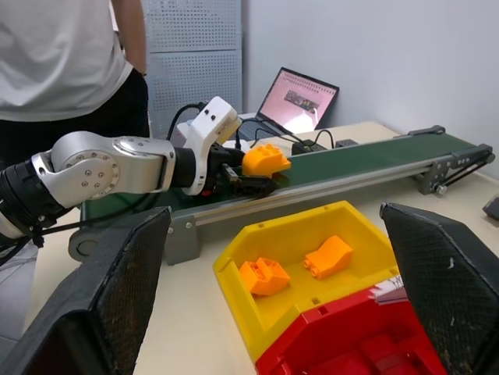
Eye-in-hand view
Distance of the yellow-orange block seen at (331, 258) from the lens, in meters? 0.371 meters
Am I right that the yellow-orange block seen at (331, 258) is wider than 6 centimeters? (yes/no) no
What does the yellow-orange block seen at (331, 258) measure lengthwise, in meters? 0.056 meters
